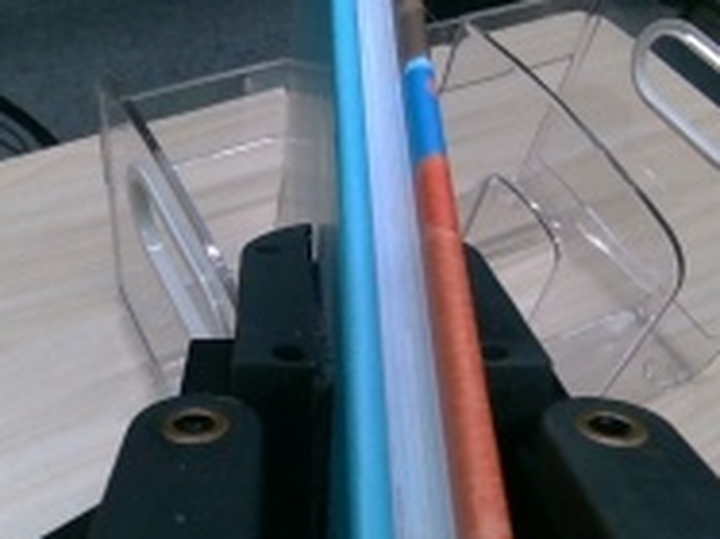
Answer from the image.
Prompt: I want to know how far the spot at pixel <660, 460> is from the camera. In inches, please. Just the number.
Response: 2.9

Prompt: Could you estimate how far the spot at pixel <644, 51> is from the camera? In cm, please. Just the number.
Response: 38.4

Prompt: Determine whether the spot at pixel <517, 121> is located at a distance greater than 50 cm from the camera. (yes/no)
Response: no

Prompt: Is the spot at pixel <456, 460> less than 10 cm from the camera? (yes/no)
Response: yes

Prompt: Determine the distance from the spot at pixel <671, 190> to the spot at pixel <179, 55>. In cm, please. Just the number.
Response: 133.8

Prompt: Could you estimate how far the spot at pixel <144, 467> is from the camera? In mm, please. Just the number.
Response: 69

